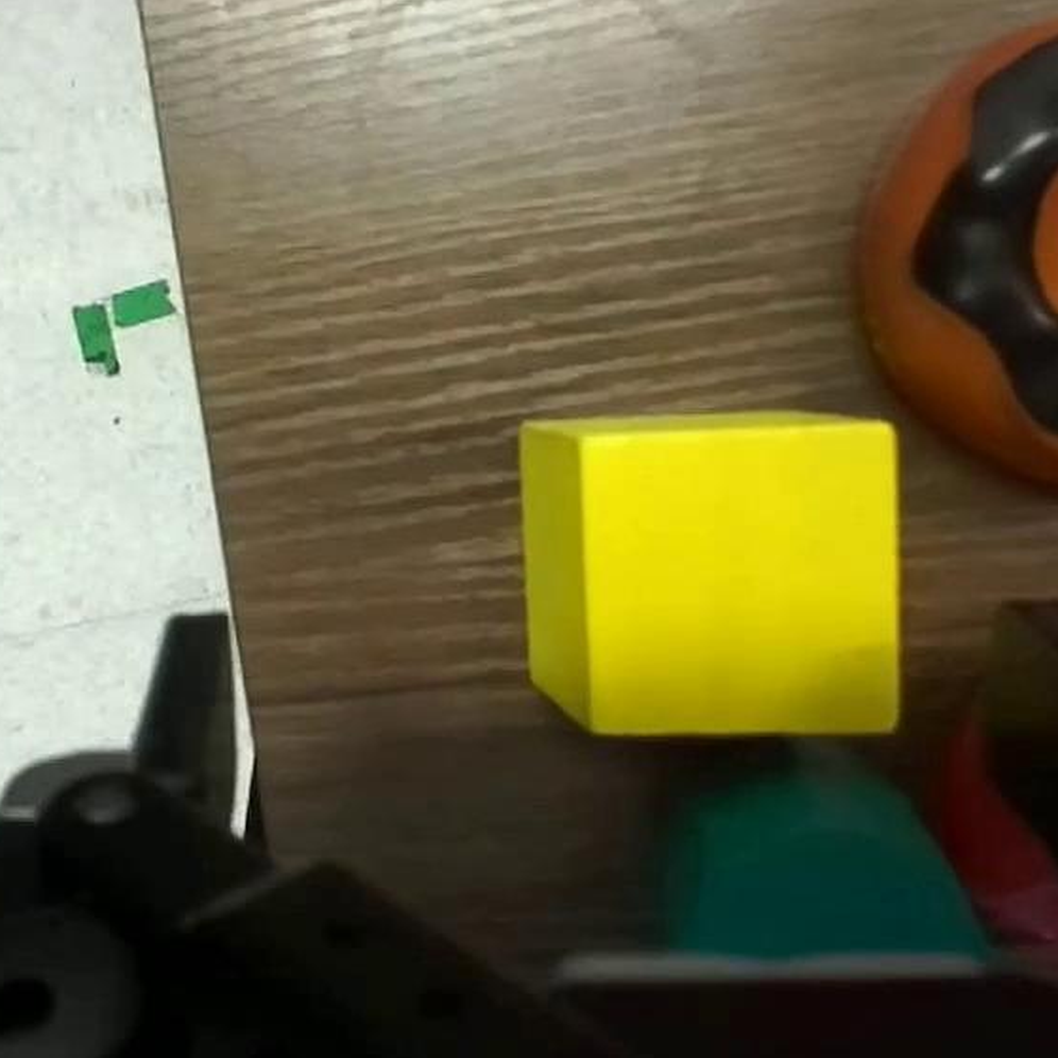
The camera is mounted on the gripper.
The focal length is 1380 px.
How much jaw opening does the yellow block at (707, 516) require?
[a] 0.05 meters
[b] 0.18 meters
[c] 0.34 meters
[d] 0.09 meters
a

